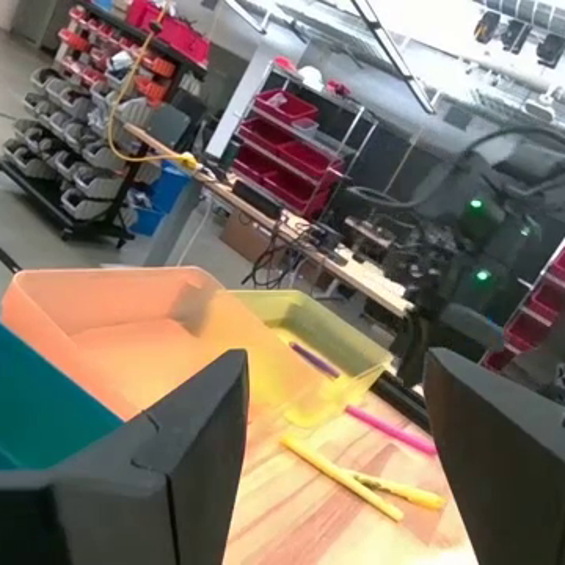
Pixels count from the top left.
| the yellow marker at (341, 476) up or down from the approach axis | down |
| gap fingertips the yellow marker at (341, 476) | 42 cm |
